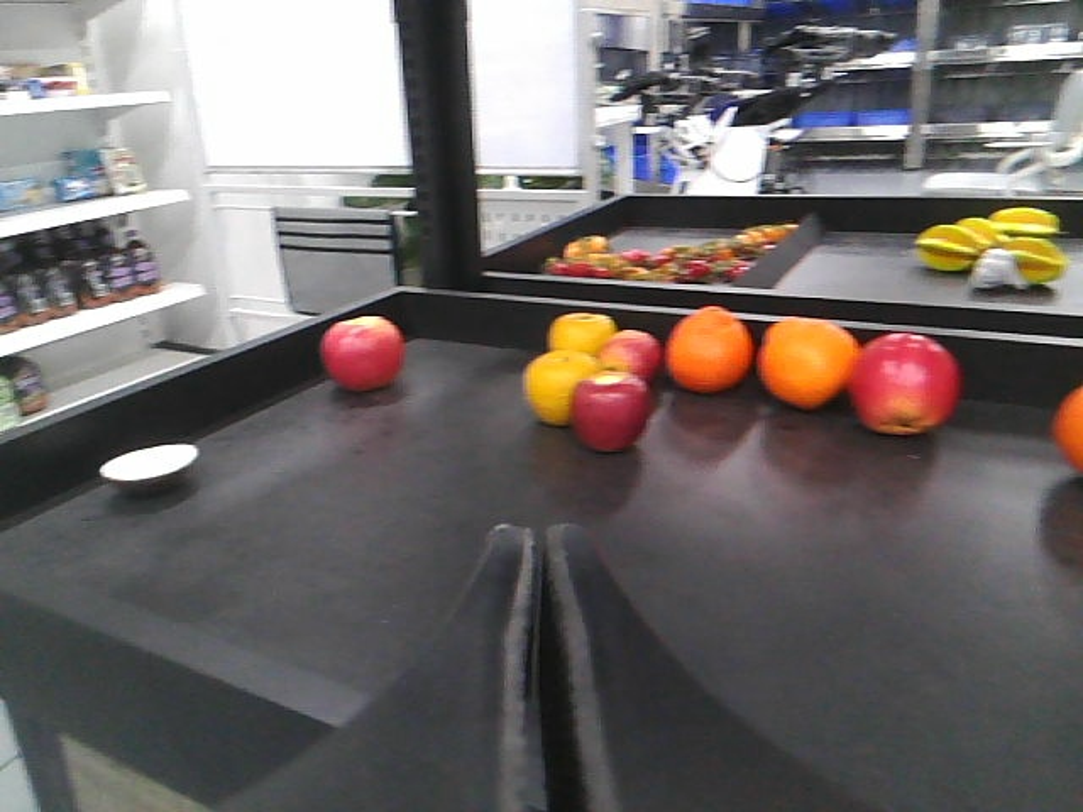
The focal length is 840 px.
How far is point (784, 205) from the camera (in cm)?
170.4
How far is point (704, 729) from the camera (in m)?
0.070
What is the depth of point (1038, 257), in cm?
121.2
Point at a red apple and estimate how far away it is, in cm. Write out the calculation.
Position in the image: (904, 384)
Edges: (904, 334), (904, 433)
Apparent span = 433 - 334 = 99 px
Physical span ≈ 9.5 cm
Depth = focal length × physical span / apparent span = 840 × 9.5 / 99 = 80.6 cm
